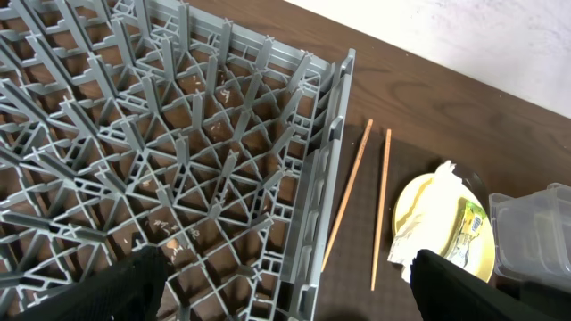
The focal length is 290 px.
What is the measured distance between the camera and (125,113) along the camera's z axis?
0.355 m

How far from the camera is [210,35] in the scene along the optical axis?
0.419 m

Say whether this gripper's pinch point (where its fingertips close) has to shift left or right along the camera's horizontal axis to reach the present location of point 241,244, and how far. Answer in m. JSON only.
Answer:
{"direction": "left", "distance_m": 0.055}

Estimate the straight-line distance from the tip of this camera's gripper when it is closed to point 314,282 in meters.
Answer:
0.197

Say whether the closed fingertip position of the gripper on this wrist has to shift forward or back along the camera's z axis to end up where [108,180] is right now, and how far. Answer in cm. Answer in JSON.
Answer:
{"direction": "forward", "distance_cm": 19.6}

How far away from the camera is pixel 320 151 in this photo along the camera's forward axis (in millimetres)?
361

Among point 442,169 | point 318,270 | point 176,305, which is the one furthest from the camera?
point 442,169

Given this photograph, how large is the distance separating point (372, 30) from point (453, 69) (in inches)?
7.76

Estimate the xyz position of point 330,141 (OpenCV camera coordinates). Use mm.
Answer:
(50, -23, 339)

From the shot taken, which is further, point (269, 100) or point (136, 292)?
point (269, 100)

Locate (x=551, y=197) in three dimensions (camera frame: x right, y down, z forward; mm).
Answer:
(388, 54, 422)

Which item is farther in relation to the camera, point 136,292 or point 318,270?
point 318,270

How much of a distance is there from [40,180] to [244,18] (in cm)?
35.7

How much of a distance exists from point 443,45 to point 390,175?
285 millimetres

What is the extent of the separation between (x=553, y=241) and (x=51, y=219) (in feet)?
2.043

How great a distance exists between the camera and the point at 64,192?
0.308 metres

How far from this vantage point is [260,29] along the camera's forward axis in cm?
47.2

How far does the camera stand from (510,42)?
19.91 inches

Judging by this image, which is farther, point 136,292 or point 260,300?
point 260,300

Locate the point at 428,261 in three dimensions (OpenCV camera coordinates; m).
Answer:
(0.042, 0.030, 0.086)

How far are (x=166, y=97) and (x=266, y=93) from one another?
0.135 m

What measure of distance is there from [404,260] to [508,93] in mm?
472

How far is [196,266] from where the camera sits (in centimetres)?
33.0

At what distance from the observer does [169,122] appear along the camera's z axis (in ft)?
1.219

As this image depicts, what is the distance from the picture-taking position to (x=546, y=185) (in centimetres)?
56.5

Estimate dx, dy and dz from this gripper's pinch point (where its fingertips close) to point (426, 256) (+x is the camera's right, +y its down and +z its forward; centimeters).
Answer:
(4.3, -0.4, -0.7)

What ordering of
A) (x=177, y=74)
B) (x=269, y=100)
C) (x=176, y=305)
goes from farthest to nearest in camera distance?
(x=269, y=100) → (x=177, y=74) → (x=176, y=305)
